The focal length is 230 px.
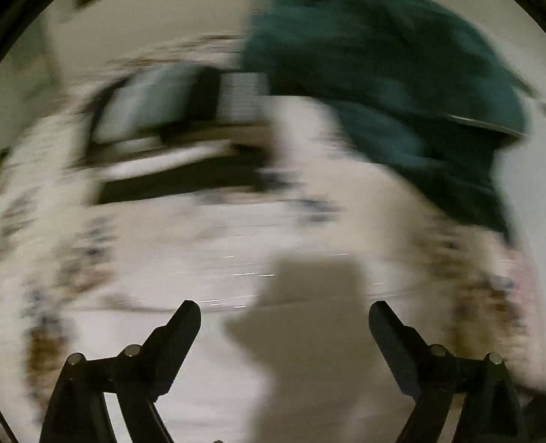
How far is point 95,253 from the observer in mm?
204

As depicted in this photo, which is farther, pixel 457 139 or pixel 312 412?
pixel 457 139

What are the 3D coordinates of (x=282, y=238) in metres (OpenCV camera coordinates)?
(0.010, 0.017, 0.230)

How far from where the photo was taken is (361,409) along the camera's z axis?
0.14 m

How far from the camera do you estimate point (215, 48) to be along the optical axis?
554mm

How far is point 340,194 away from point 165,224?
0.20m

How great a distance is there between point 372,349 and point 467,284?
0.550 ft

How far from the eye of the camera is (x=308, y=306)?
0.19 m

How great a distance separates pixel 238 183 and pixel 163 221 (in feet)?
0.32

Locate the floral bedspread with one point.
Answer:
(57, 283)

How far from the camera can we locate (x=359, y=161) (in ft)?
1.00

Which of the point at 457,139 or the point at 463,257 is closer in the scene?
the point at 463,257

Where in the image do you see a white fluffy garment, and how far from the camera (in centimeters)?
[214,358], 15.5 centimeters

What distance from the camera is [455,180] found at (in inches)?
11.07

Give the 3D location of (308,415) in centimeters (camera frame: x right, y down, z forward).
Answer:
(2.7, 15.8, 13.6)

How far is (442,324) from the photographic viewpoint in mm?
183

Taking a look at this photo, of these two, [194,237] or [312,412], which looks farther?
[194,237]

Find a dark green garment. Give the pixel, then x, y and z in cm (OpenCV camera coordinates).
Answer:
(413, 95), at (24.9, -23.7, 31.5)

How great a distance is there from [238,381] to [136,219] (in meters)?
0.20

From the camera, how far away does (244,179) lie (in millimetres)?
268
